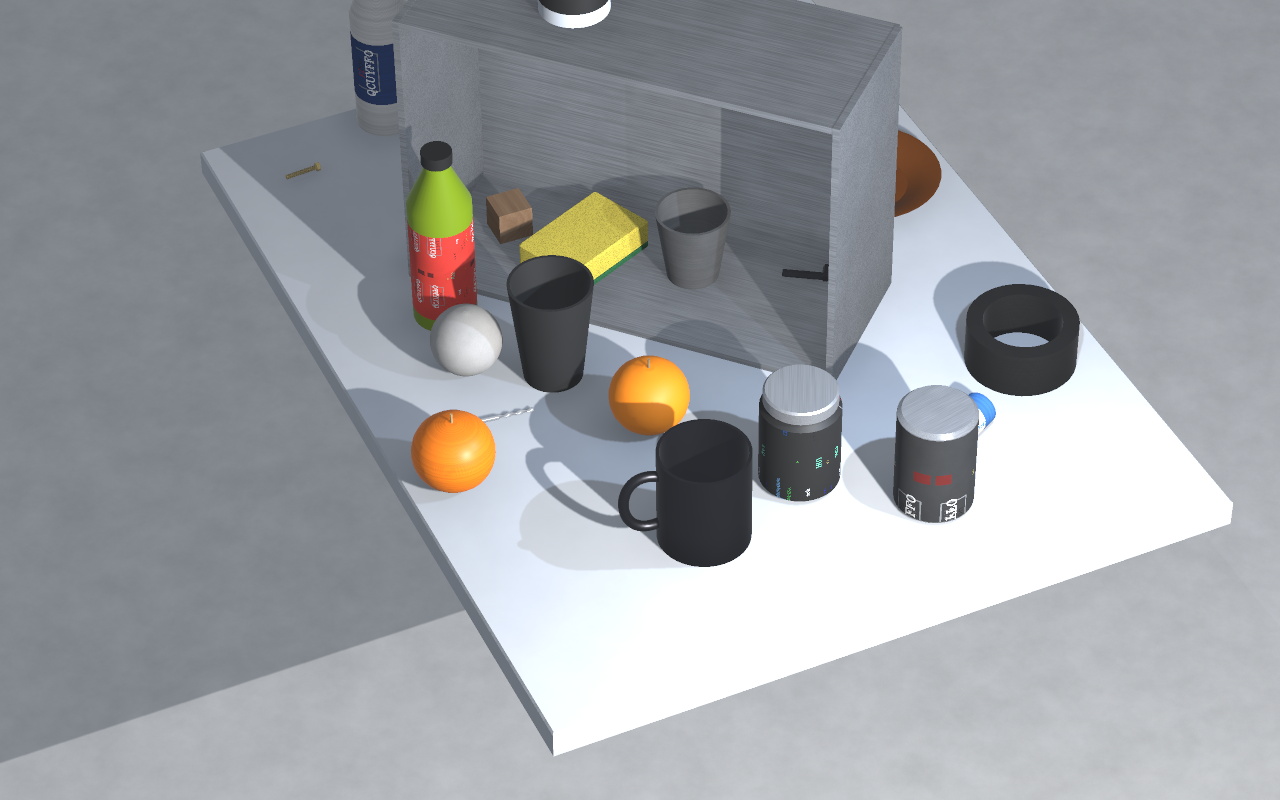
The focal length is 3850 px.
Input: From the camera, how far is the cube at 509,216?
Output: 3.78 metres.
Input: Find the distance between the cup at 551,319 and the camera.
Output: 3.57 metres.
Input: the depth at the jar at 800,433?
Output: 3.47 metres.
Input: What's the depth of pixel 575,350 in this frame?
Output: 3.61 metres.
Input: Is the hex key at 808,274 set back farther from the camera than pixel 261,777? Reply YES or NO.
Output: NO.
Input: need distance pixel 575,350 to the cup at 551,319
Output: 0.06 metres.
Input: is pixel 907,504 closer than 1.6 metres to the camera
Reply YES or NO.
Output: NO.
